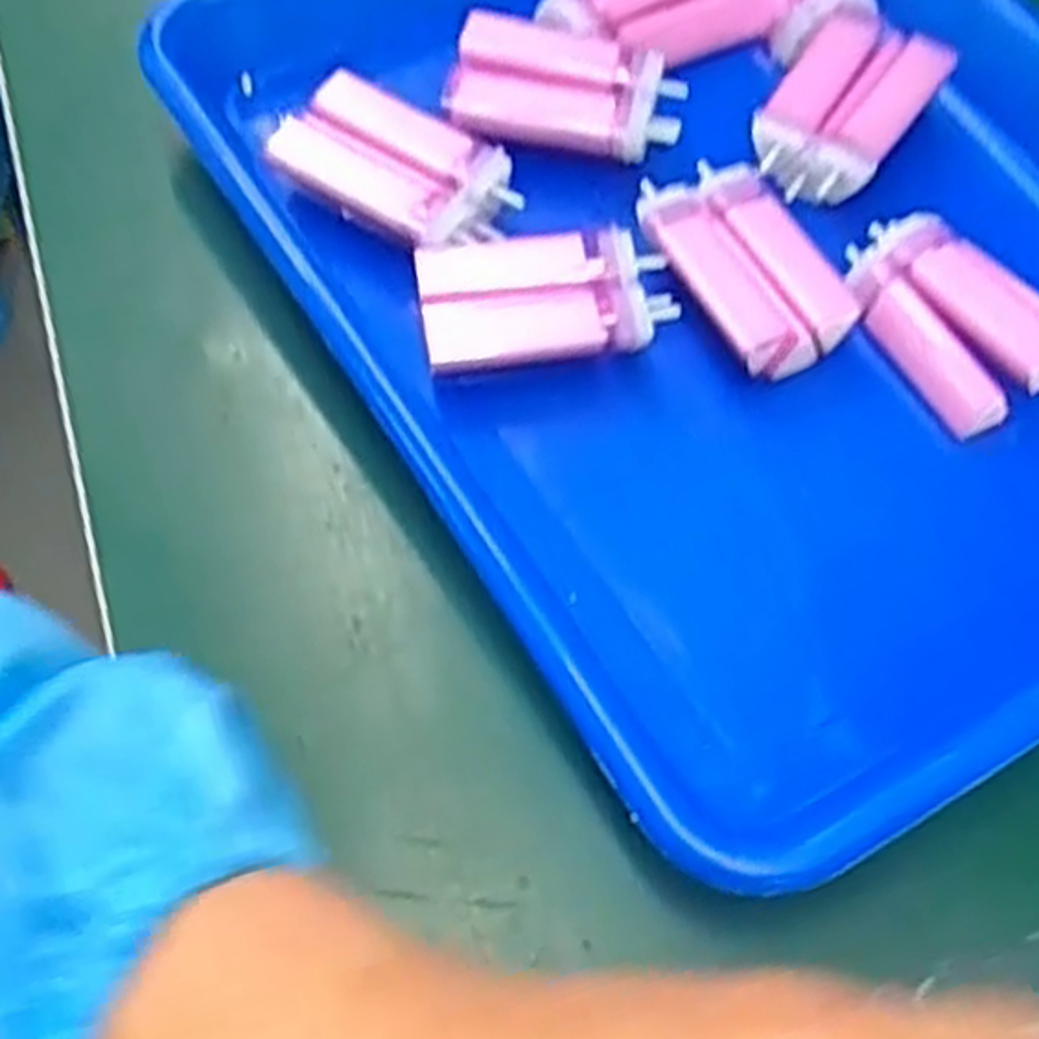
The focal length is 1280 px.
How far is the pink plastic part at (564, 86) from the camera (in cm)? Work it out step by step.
Opposite edges: (452, 70), (679, 129)
True size ≈ 7.2 cm
Size in pixels = √((679 − 452)² + (129 − 70)²) = 235 px
Distance = focal length × true size / size in pixels = 1280 × 7.2 / 235 = 39.2 cm
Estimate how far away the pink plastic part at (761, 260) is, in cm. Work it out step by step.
Opposite edges: (647, 183), (791, 375)
True size ≈ 7.0 cm
Size in pixels = √((791 − 647)² + (375 − 183)²) = 240 px
Distance = focal length × true size / size in pixels = 1280 × 7.0 / 240 = 37.3 cm
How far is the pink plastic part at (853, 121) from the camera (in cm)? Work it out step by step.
Opposite edges: (912, 34), (787, 201)
True size ≈ 6.4 cm
Size in pixels = √((912 − 787)² + (201 − 34)²) = 209 px
Distance = focal length × true size / size in pixels = 1280 × 6.4 / 209 = 39.2 cm
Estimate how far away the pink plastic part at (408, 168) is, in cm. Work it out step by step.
Opposite edges: (279, 121), (492, 230)
True size ≈ 7.0 cm
Size in pixels = √((492 − 279)² + (230 − 121)²) = 239 px
Distance = focal length × true size / size in pixels = 1280 × 7.0 / 239 = 37.5 cm
